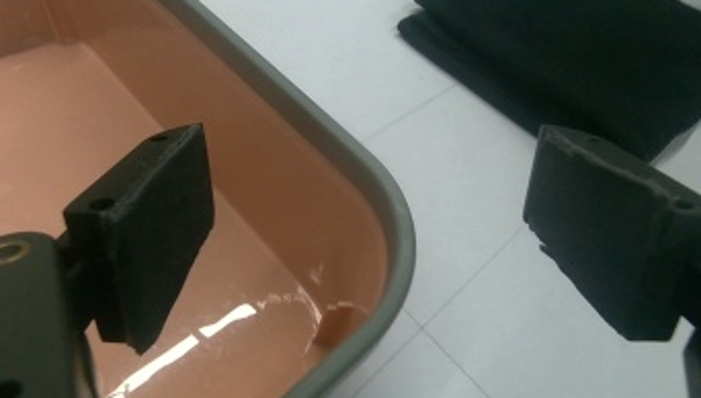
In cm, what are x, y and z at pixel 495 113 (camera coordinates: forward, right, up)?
(28.0, 9.0, 5.3)

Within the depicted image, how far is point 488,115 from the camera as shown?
27.8 centimetres

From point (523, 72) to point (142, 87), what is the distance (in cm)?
21.9

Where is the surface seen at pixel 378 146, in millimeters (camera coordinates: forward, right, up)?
(248, 15, 29)

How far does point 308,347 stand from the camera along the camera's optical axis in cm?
17.8

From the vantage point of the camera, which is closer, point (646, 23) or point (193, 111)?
point (193, 111)

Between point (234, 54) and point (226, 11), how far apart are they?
0.18 m

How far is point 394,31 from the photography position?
31.3cm

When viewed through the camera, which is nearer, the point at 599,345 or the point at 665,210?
the point at 665,210

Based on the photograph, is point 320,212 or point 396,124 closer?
point 320,212

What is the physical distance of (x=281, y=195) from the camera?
0.17 metres

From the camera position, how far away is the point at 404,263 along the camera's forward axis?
4.23 inches

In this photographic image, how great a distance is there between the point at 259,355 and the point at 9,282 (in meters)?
0.12

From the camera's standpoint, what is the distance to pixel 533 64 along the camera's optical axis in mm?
279

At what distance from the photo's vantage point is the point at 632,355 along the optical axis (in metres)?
0.20

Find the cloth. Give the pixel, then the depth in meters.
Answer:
(587,46), 0.300 meters

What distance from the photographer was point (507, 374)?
18.7cm

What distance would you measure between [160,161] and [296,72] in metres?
0.20
